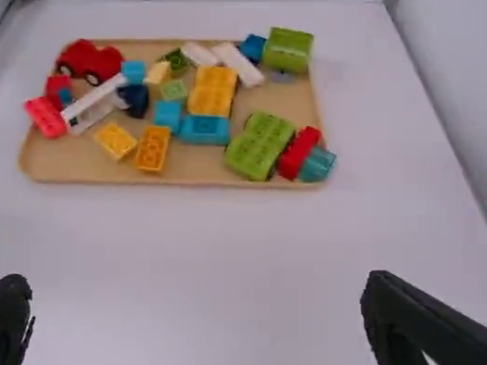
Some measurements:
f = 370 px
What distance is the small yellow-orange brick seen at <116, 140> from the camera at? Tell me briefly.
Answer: It's about 44.5 cm away.
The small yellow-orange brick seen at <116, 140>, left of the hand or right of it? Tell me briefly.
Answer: For the small yellow-orange brick seen at <116, 140>, it's left.
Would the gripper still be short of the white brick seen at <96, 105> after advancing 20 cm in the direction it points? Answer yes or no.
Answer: yes
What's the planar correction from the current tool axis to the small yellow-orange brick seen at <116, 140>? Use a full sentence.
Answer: Move the gripper 10.0 cm to the left and 10.0 cm down.
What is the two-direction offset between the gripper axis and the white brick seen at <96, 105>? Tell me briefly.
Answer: You'd move 13.2 cm to the left and 6.9 cm down.
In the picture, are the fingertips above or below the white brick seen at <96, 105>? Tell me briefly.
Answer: In the picture, the fingertips are below the white brick seen at <96, 105>.
